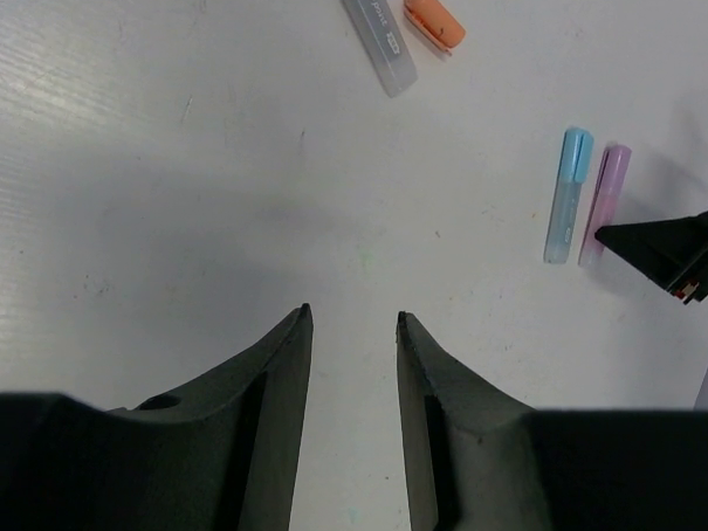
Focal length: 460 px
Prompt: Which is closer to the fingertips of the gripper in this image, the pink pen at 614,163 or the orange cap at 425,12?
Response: the orange cap

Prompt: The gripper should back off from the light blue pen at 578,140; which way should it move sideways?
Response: left

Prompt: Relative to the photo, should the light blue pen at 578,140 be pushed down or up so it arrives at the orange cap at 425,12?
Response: up

